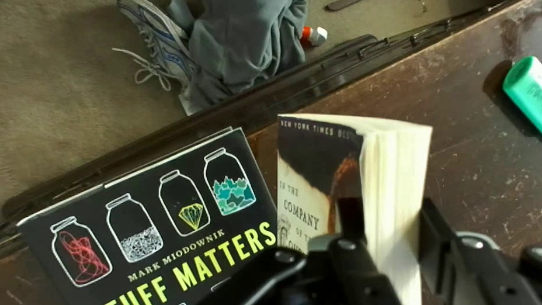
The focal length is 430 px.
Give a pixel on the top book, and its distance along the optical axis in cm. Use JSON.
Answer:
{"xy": [395, 166], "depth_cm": 14.8}

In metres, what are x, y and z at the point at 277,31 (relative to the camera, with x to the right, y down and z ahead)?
(0.017, -0.269, 0.972)

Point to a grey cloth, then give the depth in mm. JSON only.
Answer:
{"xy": [249, 26], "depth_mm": 943}

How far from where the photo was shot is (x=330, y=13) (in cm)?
112.5

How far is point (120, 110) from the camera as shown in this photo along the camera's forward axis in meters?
1.066

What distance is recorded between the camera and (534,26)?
1.309 feet

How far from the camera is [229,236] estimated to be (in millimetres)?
303

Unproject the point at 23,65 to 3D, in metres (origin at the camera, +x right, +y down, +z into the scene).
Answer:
(-0.544, -0.190, 1.015)

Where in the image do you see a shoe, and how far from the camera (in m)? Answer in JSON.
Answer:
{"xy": [158, 34], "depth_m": 0.980}

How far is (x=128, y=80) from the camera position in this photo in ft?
3.493

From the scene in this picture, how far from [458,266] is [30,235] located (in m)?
0.256

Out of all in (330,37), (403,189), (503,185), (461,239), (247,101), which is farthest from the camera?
(330,37)

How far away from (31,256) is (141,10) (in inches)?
30.22

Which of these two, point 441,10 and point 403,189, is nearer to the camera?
point 403,189

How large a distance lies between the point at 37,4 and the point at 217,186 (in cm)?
92.3

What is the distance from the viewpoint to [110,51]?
3.449ft

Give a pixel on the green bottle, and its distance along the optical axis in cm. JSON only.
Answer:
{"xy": [541, 98], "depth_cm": 38.0}

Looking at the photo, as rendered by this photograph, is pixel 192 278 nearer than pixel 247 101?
Yes

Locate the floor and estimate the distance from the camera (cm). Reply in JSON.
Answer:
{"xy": [20, 48], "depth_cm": 101.2}

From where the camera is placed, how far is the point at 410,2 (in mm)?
1179

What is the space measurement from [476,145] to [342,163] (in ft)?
0.942

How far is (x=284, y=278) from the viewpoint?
110mm
